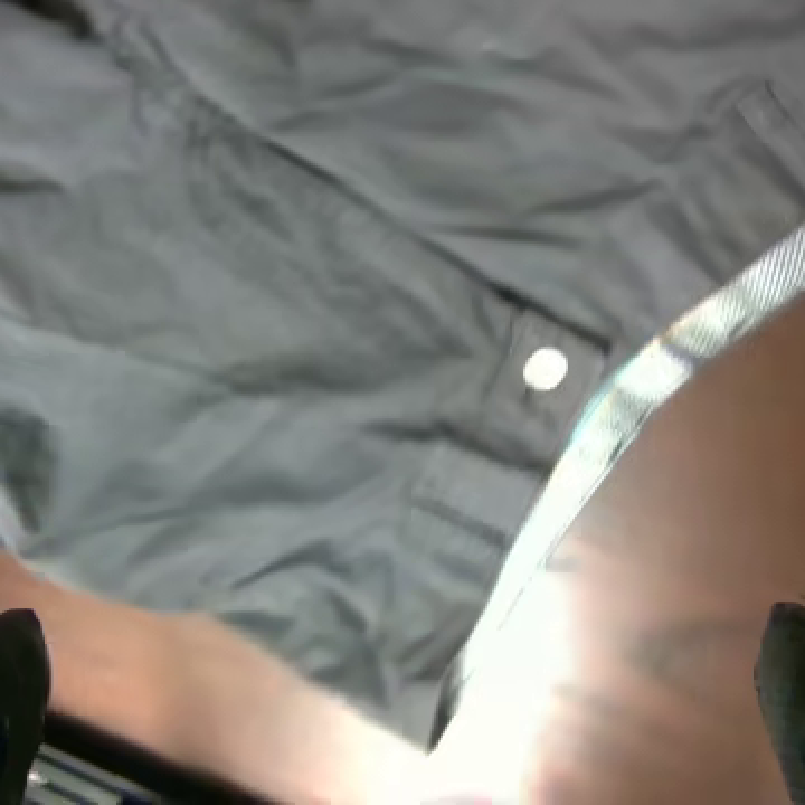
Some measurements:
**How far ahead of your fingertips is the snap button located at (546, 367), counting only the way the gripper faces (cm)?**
about 21.6 cm

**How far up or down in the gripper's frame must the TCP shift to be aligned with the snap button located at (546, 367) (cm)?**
4.5 cm down

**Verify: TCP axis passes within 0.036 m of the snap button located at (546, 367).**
no

